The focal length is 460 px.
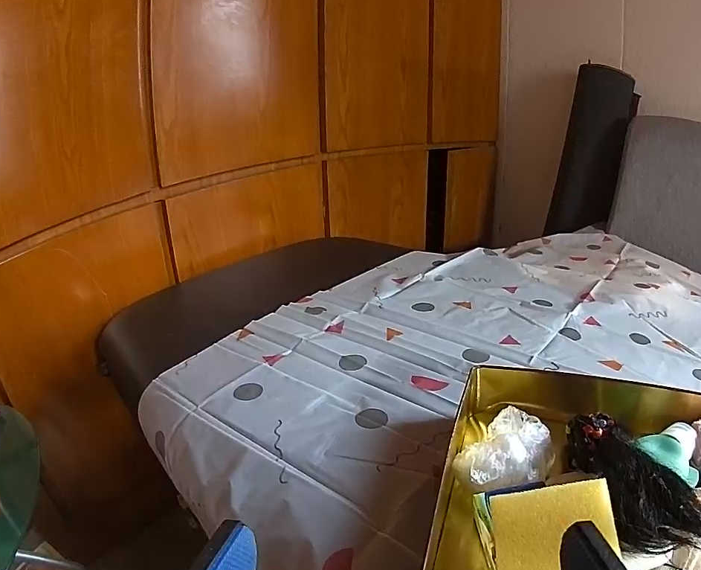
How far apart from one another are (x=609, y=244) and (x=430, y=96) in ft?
2.137

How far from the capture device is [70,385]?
705 millimetres

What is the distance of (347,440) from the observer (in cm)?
37.3

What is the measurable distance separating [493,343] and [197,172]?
0.619 metres

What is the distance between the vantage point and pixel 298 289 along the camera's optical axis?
28.03 inches

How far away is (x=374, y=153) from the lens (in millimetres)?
1130

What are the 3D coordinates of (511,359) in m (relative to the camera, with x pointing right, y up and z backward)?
(0.177, -0.079, -0.478)

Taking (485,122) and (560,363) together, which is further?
(485,122)

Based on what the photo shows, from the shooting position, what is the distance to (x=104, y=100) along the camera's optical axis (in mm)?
652

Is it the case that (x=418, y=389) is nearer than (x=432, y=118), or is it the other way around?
(x=418, y=389)

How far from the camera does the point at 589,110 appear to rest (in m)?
1.105

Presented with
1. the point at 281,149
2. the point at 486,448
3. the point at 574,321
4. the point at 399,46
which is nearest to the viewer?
the point at 486,448

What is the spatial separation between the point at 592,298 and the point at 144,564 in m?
0.994

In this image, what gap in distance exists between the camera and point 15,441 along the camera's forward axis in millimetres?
419

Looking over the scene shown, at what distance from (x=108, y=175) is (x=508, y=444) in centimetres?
73.4

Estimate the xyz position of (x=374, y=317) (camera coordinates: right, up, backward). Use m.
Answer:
(0.031, -0.042, -0.591)

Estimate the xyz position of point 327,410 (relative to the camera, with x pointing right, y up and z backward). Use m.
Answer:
(-0.023, -0.116, -0.416)

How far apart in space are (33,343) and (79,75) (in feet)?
1.467

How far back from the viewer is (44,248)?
0.637 meters

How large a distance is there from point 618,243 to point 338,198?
64.0cm

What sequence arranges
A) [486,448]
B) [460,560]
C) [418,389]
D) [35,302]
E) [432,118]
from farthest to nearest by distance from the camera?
1. [432,118]
2. [35,302]
3. [418,389]
4. [486,448]
5. [460,560]

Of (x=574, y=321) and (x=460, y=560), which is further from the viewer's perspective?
(x=574, y=321)

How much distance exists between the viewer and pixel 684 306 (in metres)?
0.576
